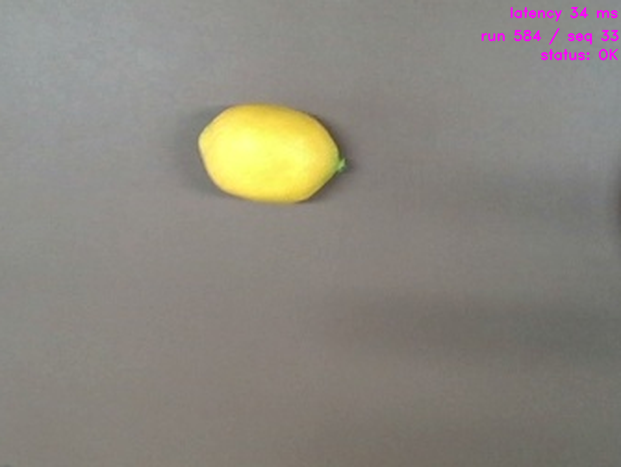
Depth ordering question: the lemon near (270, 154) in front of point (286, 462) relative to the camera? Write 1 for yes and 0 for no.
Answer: 1
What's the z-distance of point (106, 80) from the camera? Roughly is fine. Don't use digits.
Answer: Forty-eight centimetres.
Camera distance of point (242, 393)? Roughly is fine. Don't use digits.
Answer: Fifty-two centimetres.
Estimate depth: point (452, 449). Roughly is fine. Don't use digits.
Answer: Fifty-three centimetres.
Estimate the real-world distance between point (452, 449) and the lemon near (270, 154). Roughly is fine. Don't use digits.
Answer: Twenty-six centimetres.
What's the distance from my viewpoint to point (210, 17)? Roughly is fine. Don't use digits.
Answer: Forty-eight centimetres.
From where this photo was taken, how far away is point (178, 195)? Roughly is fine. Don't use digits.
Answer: Fifty centimetres.
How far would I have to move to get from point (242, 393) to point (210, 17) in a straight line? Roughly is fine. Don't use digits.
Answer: Twenty-seven centimetres.
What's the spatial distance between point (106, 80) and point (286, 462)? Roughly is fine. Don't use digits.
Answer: Thirty centimetres.
